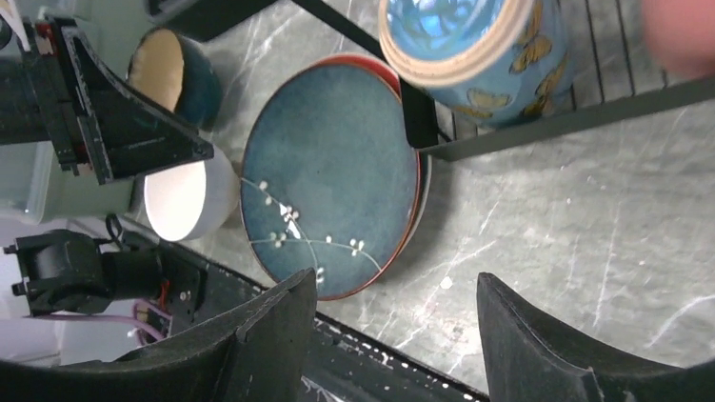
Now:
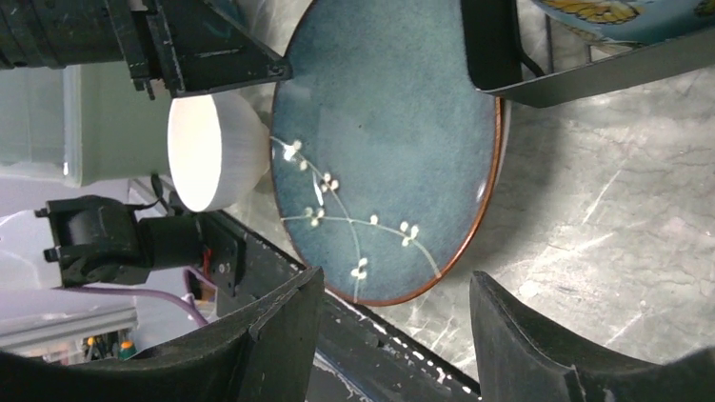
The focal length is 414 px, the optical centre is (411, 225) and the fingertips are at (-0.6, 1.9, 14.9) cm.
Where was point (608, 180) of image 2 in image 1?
[492, 207]
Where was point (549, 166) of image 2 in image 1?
[456, 199]
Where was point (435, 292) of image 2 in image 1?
[379, 294]
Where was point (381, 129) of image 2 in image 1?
[335, 174]
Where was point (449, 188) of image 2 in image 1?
[387, 213]
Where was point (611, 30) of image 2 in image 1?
[484, 121]
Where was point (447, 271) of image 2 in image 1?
[385, 270]
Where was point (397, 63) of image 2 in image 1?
[348, 130]
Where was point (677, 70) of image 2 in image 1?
[523, 142]
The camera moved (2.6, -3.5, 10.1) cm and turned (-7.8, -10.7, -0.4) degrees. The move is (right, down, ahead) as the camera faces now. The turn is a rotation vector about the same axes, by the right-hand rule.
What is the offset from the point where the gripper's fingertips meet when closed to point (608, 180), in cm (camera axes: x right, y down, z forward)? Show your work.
Same point in image 1: (492, 207)
Lens distortion: small
Without the rotation = (492, 207) rotated by (7.8, 10.7, 0.4) degrees = (579, 148)
Disparity in y = 148 - 180 = -32 px
Pixels from centre = 148 - 225 = -77 px
Depth = (focal length · move down - pixels from centre · move ahead) / disparity = (414 · (-3.5) - (-77) · 10.1) / (-32) = (-1449 - (-777.7)) / (-32) = -671.3 / (-32) = 21.0 cm
Right of the camera = (x - centre x) · depth / focal length = (608 - 411) · 21.0 / 414 = 10.0 cm
Down from the camera = (y - centre y) · depth / focal length = (180 - 225) · 21.0 / 414 = -2.3 cm
From the fingertips = (right, down, depth) - fingertips = (10.0, -2.3, 21.0) - (-0.6, 1.9, 14.9) = (10.6, -4.2, 6.1) cm
If I closed now, would that point be between the fingertips? no
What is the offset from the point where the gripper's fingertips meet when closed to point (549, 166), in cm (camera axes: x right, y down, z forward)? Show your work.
Same point in image 1: (456, 199)
Lens distortion: small
Without the rotation = (456, 199) rotated by (7.8, 10.7, 0.4) degrees = (539, 140)
Disparity in y = 140 - 166 = -26 px
Pixels from centre = 140 - 225 = -85 px
Depth = (focal length · move down - pixels from centre · move ahead) / disparity = (414 · (-3.5) - (-85) · 10.1) / (-26) = (-1449 - (-858.5)) / (-26) = -590.5 / (-26) = 22.7 cm
Right of the camera = (x - centre x) · depth / focal length = (549 - 411) · 22.7 / 414 = 7.6 cm
Down from the camera = (y - centre y) · depth / focal length = (166 - 225) · 22.7 / 414 = -3.2 cm
From the fingertips = (right, down, depth) - fingertips = (7.6, -3.2, 22.7) - (-0.6, 1.9, 14.9) = (8.2, -5.1, 7.8) cm
If I closed now, would that point be between the fingertips? no
